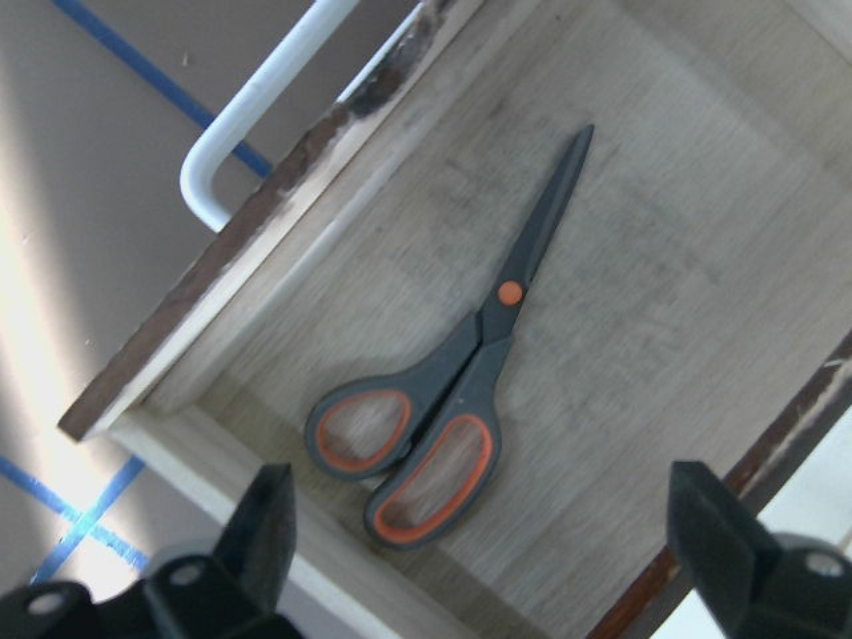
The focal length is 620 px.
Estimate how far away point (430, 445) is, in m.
0.257
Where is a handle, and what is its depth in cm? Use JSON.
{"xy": [439, 479], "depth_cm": 26.7}
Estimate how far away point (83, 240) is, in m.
0.358
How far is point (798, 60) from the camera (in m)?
0.263
